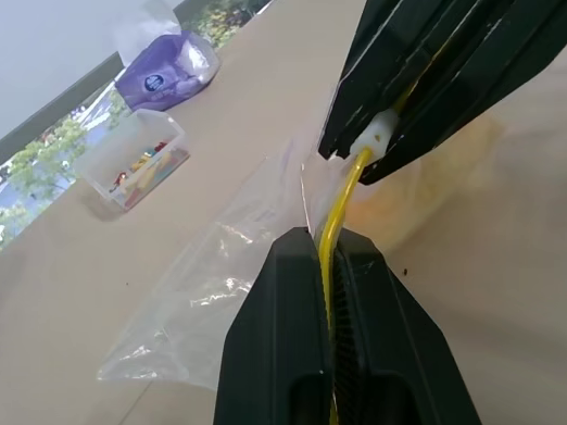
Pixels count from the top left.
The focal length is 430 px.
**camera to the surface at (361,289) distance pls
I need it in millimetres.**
~71 mm

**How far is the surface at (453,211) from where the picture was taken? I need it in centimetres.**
~18.7 cm

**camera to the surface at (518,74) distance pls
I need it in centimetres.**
~8.3 cm

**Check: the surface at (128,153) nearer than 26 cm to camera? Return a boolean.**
false

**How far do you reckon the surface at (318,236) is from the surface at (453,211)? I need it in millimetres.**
~122 mm

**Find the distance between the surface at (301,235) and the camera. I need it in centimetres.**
~8.4 cm

